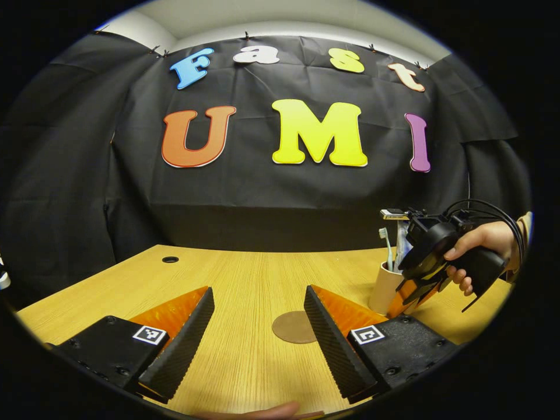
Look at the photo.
Tell me which of point <117, 293> and point <289, 144> is more distant from the lens.
point <289, 144>
Please give distance of point <212, 172> from point <124, 117>. [mm]
517 mm
What's the distance from my viewpoint to point <124, 117>, in mm?
474 mm
Length of the straight line joining point <204, 214> and point <250, 194>, in mm?
177 mm
